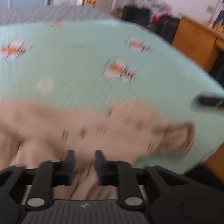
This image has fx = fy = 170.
the point at (128, 0) depth from viewpoint = 225 centimetres
the mint-green bedspread at (64, 62) depth = 45 centimetres
more distant: the point at (191, 51) or the point at (173, 91) = The point at (191, 51)
distance camera to the wooden dresser at (198, 40) = 116 centimetres
measured distance the point at (50, 37) to the wooden dresser at (198, 40) = 118 centimetres
camera distance the point at (50, 37) minus the point at (129, 185) = 52 centimetres
deeper of the point at (81, 30) and the point at (115, 91) = The point at (81, 30)
spatial distance the point at (173, 91) to the mint-green bedspread at (64, 62) = 33 centimetres
